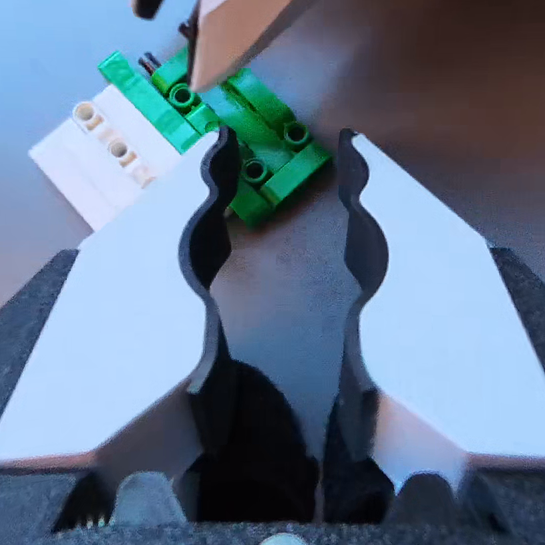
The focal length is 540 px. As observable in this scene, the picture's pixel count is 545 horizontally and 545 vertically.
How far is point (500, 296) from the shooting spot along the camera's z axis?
0.086 m

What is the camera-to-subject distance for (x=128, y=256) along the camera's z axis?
3.73 inches

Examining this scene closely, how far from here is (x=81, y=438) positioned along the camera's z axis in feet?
0.227

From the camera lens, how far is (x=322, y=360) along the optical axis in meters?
0.148

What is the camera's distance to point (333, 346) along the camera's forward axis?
148mm

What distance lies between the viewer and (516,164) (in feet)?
0.491

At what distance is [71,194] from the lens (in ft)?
0.513
